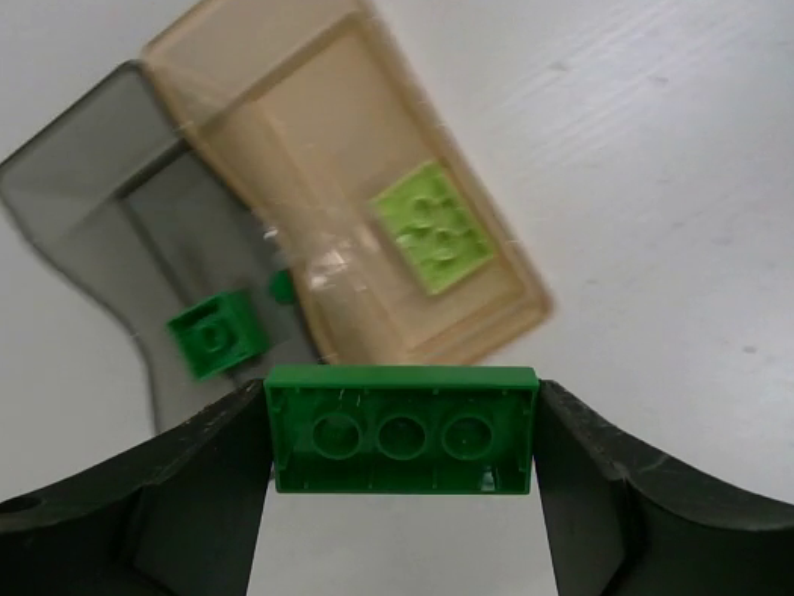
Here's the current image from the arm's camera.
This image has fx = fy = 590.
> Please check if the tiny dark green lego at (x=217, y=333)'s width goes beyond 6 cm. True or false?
false
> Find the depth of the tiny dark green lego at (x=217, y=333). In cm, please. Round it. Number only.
27
